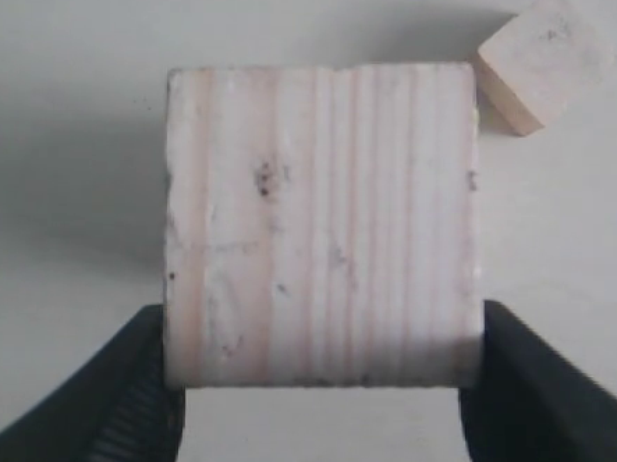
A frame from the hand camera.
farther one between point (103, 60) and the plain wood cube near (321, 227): point (103, 60)
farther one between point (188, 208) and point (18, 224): point (18, 224)
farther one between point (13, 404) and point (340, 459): point (13, 404)
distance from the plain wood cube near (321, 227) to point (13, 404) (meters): 0.27
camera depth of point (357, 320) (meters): 0.10
